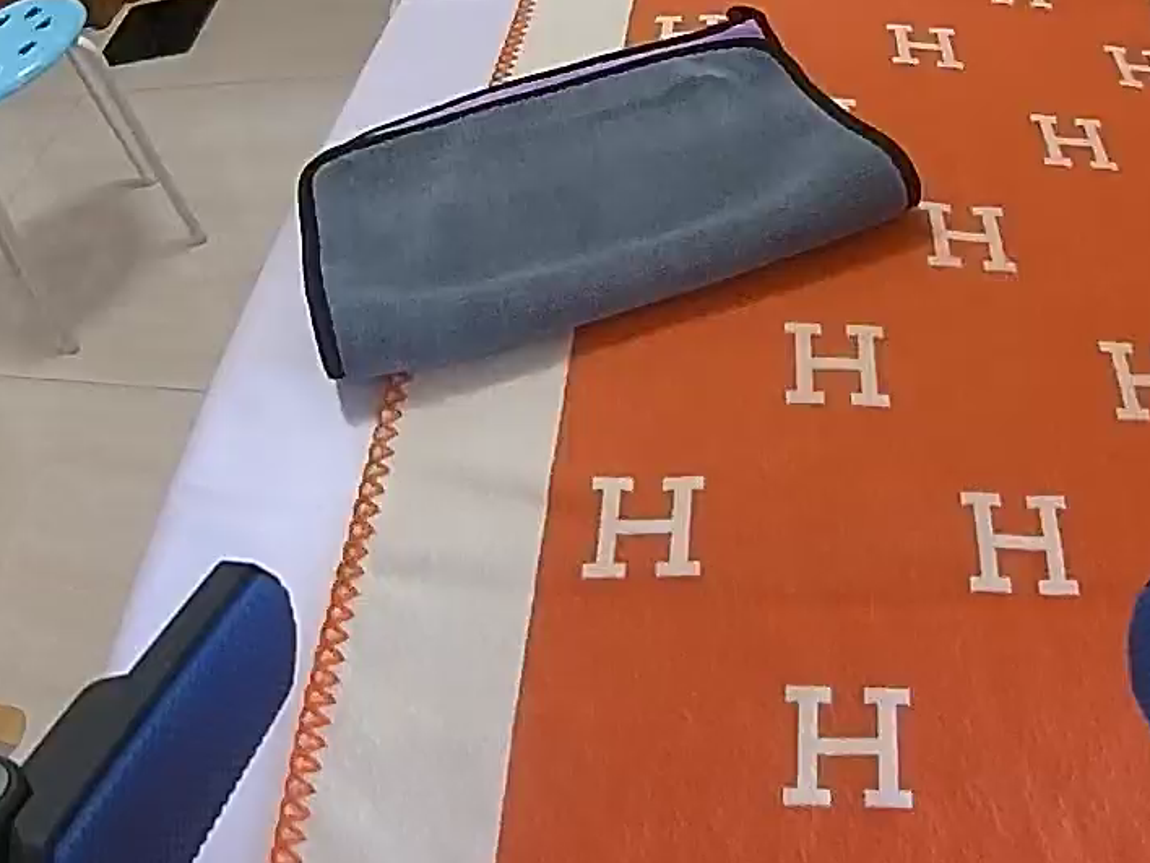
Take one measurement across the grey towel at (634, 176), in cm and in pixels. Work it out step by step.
Physical size ≈ 29.7 cm
Edges: (304, 282), (844, 109)
Size in the image = √((844 − 304)² + (282 − 109)²) = 567 px
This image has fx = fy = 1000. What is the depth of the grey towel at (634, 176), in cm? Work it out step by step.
Depth = focal length × physical size / size in the image = 1000 × 29.7 / 567 = 52.4 cm
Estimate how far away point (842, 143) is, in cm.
51.2
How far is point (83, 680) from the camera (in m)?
1.083
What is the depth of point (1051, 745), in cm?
32.0
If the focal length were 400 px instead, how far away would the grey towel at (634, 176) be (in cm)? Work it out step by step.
Depth = focal length × physical size / size in the image = 400 × 29.7 / 567 = 21.0 cm
